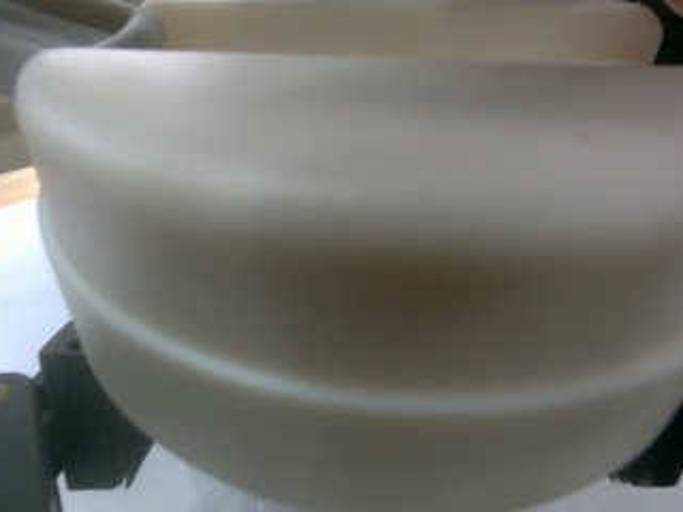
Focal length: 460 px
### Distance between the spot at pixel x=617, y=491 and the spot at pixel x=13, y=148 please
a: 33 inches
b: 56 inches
b

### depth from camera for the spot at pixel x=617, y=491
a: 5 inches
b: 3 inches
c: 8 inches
a

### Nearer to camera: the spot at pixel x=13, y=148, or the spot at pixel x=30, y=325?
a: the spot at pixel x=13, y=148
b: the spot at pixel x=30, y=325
b

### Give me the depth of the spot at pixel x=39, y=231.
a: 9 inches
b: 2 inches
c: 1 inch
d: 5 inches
a

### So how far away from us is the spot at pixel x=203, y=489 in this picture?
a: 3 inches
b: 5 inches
b

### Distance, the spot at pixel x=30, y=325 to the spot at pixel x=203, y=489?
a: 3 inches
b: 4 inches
b

